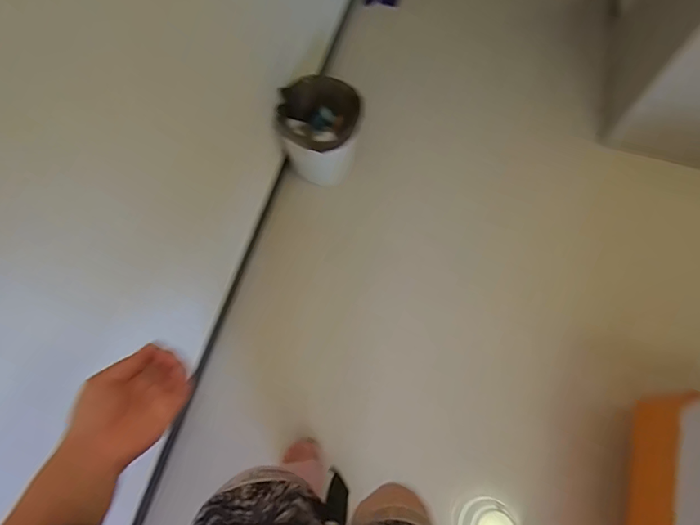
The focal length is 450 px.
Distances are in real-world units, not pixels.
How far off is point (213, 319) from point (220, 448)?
16.48 inches

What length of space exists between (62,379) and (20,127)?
34.1cm

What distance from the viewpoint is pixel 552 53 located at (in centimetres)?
217.6

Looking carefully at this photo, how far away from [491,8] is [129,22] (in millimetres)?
2129

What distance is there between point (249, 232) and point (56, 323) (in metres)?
0.807

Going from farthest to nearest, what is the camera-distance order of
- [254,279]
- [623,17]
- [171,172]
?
[623,17]
[254,279]
[171,172]

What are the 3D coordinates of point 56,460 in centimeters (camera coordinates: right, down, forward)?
(-24.6, 16.7, 38.2)

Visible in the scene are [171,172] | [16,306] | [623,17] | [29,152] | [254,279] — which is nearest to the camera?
[29,152]

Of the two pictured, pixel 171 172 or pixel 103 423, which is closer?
pixel 103 423

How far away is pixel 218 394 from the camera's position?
1397 mm

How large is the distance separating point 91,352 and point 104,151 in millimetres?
281

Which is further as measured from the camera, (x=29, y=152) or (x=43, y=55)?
(x=29, y=152)

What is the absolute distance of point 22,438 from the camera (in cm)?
54.7

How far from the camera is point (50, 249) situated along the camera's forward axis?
483mm

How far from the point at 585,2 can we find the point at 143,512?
8.522 feet

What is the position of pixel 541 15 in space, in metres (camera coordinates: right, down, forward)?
(0.904, -1.163, 2.143)

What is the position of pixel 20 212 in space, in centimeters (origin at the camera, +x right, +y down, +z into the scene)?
(-30.7, -4.7, 42.4)

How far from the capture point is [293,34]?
124.6cm

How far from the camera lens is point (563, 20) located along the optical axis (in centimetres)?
213.2

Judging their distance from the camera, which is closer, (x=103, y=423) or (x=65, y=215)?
(x=103, y=423)

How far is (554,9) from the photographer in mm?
2117

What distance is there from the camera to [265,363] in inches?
58.32

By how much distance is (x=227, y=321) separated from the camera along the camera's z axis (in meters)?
1.436
